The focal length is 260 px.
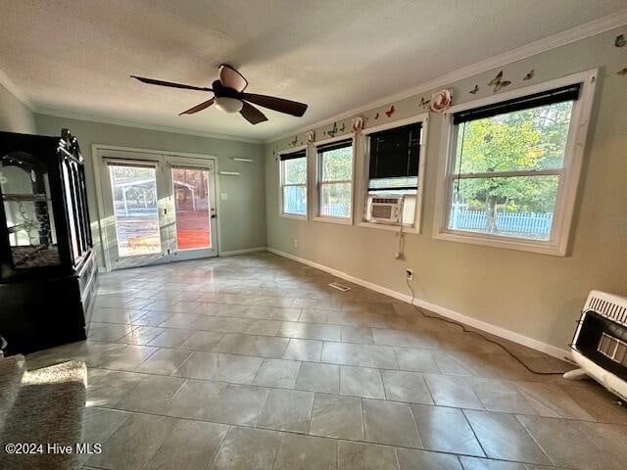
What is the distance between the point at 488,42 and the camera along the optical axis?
1999mm

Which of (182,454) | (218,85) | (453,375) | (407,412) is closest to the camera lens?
(182,454)

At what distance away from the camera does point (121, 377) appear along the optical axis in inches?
71.4

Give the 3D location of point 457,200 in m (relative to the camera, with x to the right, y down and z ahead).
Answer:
(1.52, -0.37, 2.70)

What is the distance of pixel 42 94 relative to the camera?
3.05 metres

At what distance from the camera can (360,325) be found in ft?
8.50

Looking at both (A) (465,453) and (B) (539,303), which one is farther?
(B) (539,303)

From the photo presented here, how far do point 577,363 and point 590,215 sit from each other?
1.08 meters

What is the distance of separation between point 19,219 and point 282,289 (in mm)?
2694

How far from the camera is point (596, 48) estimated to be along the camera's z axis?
1803 millimetres

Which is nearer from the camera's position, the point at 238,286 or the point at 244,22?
the point at 244,22

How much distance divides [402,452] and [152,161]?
5.14m

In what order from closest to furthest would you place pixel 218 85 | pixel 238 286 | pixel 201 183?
pixel 218 85, pixel 238 286, pixel 201 183

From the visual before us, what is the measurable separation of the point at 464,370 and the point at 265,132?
4.72 m

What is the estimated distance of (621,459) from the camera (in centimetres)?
127

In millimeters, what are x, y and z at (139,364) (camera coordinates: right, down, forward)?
(-1330, 993, 1953)

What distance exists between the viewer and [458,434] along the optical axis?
140 centimetres

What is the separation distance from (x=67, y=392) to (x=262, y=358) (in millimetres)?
1203

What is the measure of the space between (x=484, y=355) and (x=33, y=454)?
2644 mm

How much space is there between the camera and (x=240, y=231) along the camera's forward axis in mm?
5645

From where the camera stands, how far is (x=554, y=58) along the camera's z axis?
6.45 ft

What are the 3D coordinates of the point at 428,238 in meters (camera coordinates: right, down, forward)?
(1.31, 0.04, 2.90)

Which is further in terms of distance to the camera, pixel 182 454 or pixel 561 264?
pixel 561 264
